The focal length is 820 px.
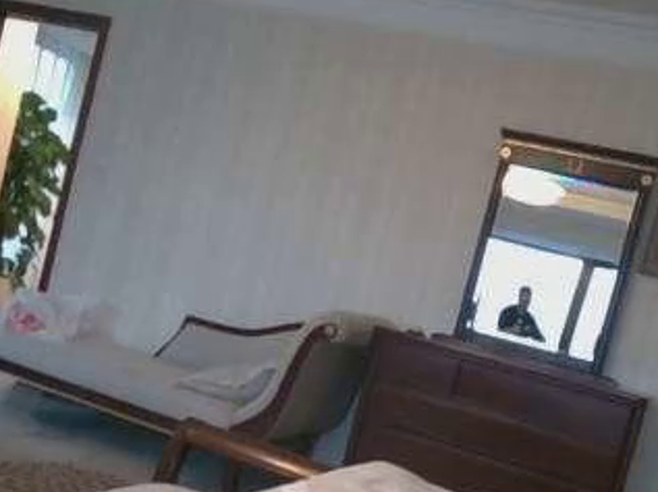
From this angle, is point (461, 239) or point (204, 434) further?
point (461, 239)

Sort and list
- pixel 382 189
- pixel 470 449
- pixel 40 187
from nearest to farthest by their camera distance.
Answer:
1. pixel 470 449
2. pixel 382 189
3. pixel 40 187

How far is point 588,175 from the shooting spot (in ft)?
12.193

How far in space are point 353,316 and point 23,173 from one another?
3.018 m

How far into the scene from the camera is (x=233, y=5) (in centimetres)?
462.6

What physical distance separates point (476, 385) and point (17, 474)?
1.849 metres

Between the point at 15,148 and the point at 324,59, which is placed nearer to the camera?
the point at 324,59

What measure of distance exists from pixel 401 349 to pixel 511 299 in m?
0.647

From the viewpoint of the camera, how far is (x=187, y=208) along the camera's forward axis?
4.575 meters

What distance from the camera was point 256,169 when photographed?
4444mm

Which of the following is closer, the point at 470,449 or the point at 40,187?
the point at 470,449

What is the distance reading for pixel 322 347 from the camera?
343.7cm

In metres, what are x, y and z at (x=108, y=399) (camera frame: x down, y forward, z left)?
(0.693, 3.738, 0.976)

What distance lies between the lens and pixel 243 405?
11.558 ft

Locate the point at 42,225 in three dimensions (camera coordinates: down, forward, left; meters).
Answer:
(-0.112, 5.504, 1.800)

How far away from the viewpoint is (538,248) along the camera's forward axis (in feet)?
12.356

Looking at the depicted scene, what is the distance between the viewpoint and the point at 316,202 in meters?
4.283

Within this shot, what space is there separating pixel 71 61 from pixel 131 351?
1866 mm

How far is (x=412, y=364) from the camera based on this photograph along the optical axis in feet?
11.363

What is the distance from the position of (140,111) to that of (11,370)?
1599mm

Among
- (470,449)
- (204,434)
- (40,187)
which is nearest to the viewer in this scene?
(204,434)

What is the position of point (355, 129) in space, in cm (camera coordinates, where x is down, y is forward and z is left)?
(-57.6, 424.9, -14.6)

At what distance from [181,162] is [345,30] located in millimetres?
1127
